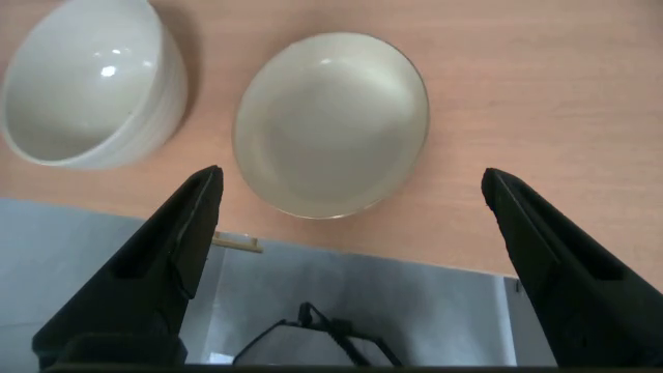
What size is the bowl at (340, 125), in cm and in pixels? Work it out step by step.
True size ≈ 14.8 cm
Edge pixels: (234, 125), (428, 125)
Apparent size = 428 - 234 = 194 px
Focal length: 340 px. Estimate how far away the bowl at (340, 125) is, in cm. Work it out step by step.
Distance = focal length * true size / apparent size = 340 * 14.8 / 194 = 25.9 cm
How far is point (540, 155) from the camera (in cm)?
23.1
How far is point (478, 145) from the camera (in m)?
0.243
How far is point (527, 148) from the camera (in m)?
0.234
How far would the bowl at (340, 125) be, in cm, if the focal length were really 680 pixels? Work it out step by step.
Distance = focal length * true size / apparent size = 680 * 14.8 / 194 = 51.9 cm
